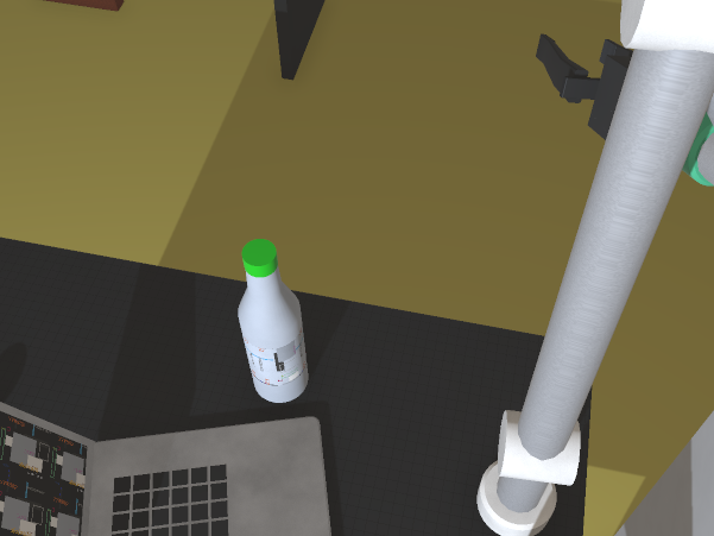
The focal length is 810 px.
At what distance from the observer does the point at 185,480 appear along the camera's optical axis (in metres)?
0.819

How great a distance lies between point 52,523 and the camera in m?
0.756

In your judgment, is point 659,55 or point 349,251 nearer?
point 659,55

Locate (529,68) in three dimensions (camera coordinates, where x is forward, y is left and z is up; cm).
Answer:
(215.4, -45.7, 52.9)

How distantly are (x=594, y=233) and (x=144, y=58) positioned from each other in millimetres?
1917

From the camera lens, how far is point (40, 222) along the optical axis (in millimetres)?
1855

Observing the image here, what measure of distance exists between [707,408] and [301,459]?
1052mm

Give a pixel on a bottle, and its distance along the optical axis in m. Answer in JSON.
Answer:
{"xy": [271, 327], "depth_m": 0.764}

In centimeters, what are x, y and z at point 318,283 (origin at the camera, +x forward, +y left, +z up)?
(175.3, 8.1, -3.3)

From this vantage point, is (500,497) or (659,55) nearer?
(659,55)

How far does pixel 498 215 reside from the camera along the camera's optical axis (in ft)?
6.102

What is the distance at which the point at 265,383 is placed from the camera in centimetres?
85.0

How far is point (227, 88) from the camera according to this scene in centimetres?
211.2

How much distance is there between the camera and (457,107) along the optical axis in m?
2.068

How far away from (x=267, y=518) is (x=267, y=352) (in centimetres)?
16.3

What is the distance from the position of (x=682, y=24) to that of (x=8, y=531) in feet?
2.163

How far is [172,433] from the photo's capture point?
0.851 meters
